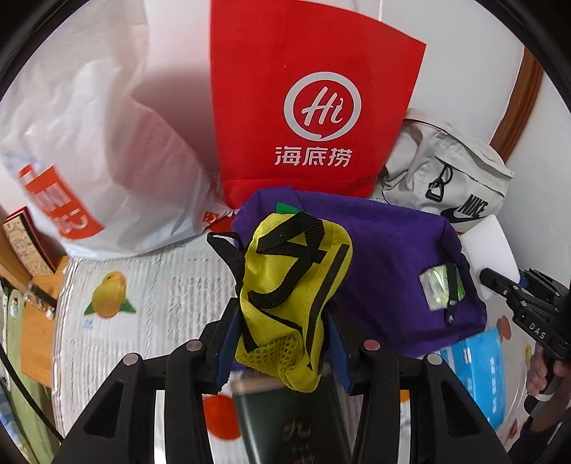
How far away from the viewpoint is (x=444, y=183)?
26.2cm

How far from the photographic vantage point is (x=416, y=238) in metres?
0.30

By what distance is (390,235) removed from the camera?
0.989 feet

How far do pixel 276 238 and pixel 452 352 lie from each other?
260 mm

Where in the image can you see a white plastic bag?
(89, 150)

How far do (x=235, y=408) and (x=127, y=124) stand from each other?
0.23 metres

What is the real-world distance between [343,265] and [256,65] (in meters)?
0.18

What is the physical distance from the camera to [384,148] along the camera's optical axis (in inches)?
9.62

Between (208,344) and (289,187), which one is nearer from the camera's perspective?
(208,344)

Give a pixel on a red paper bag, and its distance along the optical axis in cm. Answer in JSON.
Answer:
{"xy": [307, 100], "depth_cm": 18.2}

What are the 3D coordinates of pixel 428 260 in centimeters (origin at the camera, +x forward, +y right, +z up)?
(28.5, 22.7, -2.0)

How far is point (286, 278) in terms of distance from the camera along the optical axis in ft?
0.37

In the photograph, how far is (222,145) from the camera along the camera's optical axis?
0.716 ft

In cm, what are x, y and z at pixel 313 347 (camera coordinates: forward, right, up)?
(9.6, 1.5, -4.7)

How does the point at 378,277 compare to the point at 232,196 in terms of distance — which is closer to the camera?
the point at 378,277

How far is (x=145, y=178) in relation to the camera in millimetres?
159

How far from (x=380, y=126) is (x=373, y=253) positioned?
0.552 ft

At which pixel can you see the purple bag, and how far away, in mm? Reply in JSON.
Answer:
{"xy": [393, 257], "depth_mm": 281}

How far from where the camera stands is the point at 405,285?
258 mm

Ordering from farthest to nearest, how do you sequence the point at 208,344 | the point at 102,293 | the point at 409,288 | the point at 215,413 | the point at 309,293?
1. the point at 409,288
2. the point at 102,293
3. the point at 215,413
4. the point at 309,293
5. the point at 208,344
